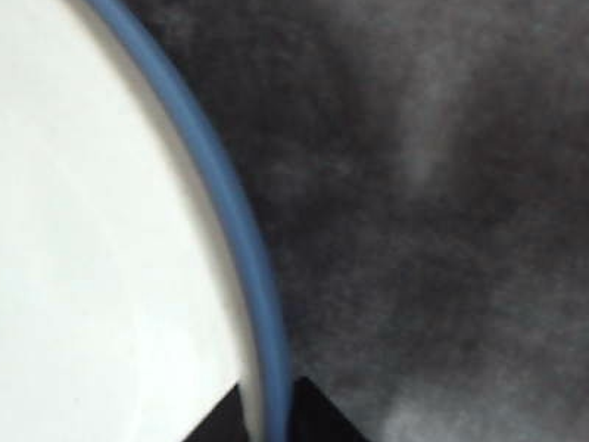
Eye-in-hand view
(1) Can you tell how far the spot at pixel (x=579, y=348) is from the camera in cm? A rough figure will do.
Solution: Close to 11 centimetres.
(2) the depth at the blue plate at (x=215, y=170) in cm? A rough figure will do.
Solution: Roughly 12 centimetres.
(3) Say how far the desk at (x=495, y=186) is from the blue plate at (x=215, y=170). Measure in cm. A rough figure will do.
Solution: The distance is about 5 centimetres.
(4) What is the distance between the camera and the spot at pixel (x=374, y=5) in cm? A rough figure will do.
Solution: 11 centimetres from the camera.
